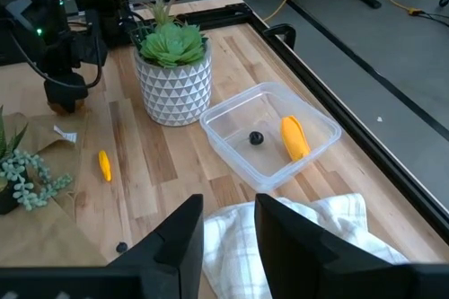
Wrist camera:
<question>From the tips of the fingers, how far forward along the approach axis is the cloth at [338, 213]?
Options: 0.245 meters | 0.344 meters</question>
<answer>0.245 meters</answer>
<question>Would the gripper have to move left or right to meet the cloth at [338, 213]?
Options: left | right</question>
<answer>right</answer>
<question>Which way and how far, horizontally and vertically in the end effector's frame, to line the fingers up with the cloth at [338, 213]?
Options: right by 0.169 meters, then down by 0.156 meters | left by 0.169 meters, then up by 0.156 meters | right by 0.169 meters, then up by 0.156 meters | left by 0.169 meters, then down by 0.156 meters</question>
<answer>right by 0.169 meters, then down by 0.156 meters</answer>
